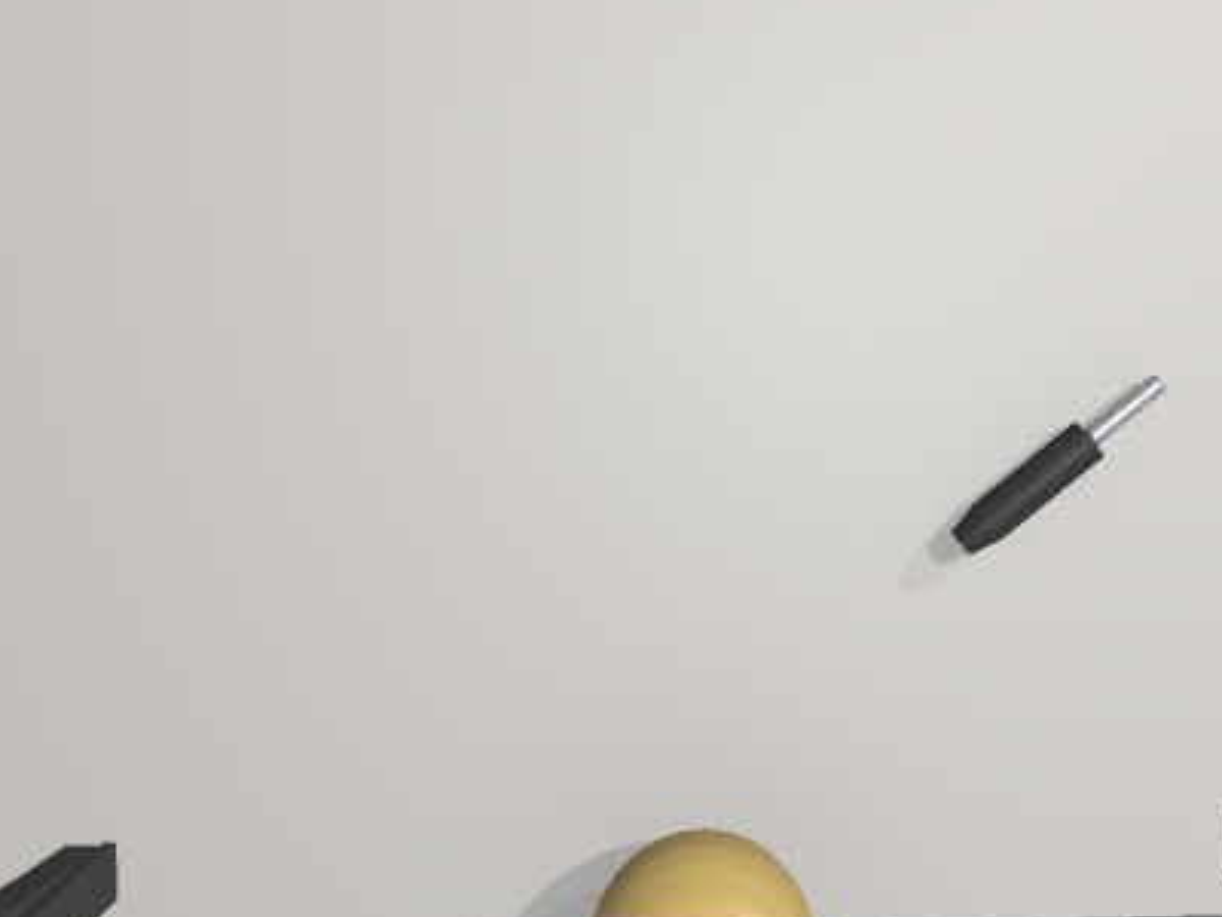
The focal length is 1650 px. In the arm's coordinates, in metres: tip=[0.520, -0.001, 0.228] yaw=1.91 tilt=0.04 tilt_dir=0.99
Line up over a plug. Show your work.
Plug: pixel (1046, 472)
Going straight down, the gripper lands at: (705, 475)
Gap right in the image: about 0.067 m
Gap up in the image: about 0.001 m
Image right, in the arm's axes = (cos(yaw), sin(yaw)) = (cos(1.91), sin(1.91)) = (-0.333, 0.943)
Image up, in the arm's axes = (-sin(yaw), cos(yaw)) = (-0.943, -0.333)
Move = gap right * image right + gap up * image up = 0.067 * (-0.333, 0.943) + 0.001 * (-0.943, -0.333) = (-0.023, 0.063) m
New position = tip + move = (0.520, -0.001) + (-0.023, 0.063) = (0.497, 0.062) m
Length of the move = sqrt((-0.023)^2 + 0.063^2) = 0.067 m
Lined up to begin with (within 0.02 m)? 0.067 >= 0.02, so no
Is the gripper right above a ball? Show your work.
Ball: pixel (701, 887)
Going straight down, the gripper lands at: (705, 475)
Gap right in the image: about -0.002 m
Gap up in the image: about -0.068 m
Image right, in the arm's axes = (cos(yaw), sin(yaw)) = (cos(1.91), sin(1.91)) = (-0.333, 0.943)
Image up, in the arm's axes = (-sin(yaw), cos(yaw)) = (-0.943, -0.333)
Move = gap right * image right + gap up * image up = -0.002 * (-0.333, 0.943) + (-0.068) * (-0.943, -0.333) = (0.065, 0.021) m
New position = tip + move = (0.520, -0.001) + (0.065, 0.021) = (0.585, 0.020) m
Length of the move = sqrt(0.065^2 + 0.021^2) = 0.068 m
Lined up (within 0.02 m)? 0.068 >= 0.02, so no
